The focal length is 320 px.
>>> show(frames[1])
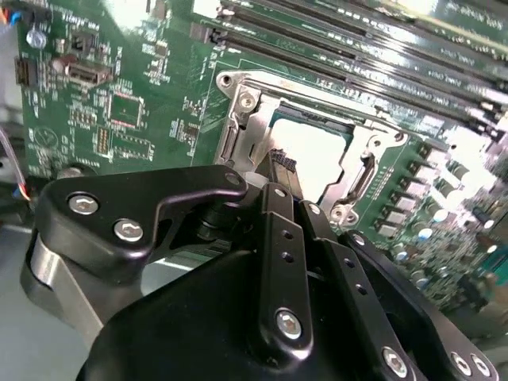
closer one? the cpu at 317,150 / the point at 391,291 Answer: the point at 391,291
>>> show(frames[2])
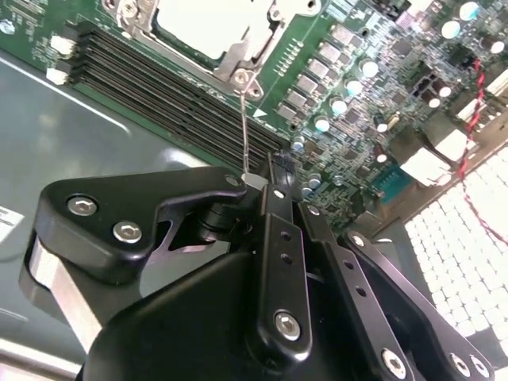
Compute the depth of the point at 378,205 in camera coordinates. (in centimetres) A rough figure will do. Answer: 22 cm
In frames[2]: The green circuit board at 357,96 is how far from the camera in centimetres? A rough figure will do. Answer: 19 cm
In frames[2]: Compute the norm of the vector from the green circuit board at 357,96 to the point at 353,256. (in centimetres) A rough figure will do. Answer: 12 cm
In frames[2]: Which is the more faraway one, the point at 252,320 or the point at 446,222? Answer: the point at 446,222
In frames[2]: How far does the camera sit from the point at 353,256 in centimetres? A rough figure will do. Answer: 10 cm
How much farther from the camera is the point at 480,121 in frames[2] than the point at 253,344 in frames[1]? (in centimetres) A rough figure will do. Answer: 11 cm
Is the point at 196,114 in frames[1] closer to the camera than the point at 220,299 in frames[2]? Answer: nope
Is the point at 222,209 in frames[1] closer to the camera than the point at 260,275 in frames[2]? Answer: nope
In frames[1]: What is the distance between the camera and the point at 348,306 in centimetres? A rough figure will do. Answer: 8 cm
